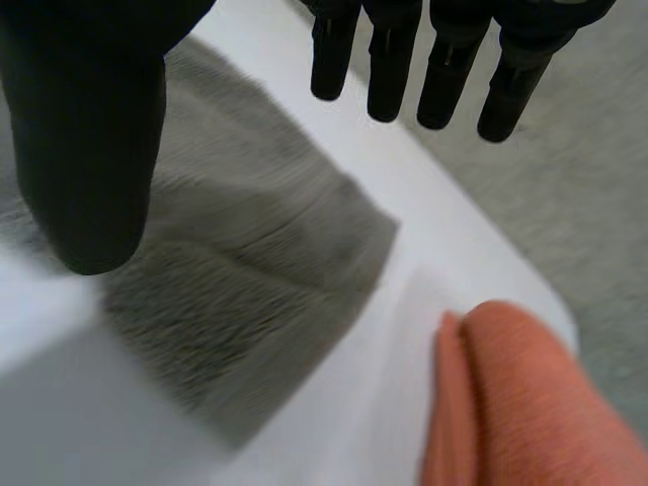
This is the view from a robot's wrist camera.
range offset the spot at [618, 60] behind the spot at [525, 372] = 21.0 centimeters
the spot at [57, 326]/the spot at [645, 300] closer to camera = the spot at [57, 326]
the spot at [128, 372] depth estimate = 15.4 centimeters
real distance the spot at [57, 326] to the spot at [206, 38] = 29.3 centimeters
spatial distance the spot at [525, 372] to the spot at [128, 372] = 20.4 centimeters
sensor-to-spot at [423, 138] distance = 56.2 centimeters
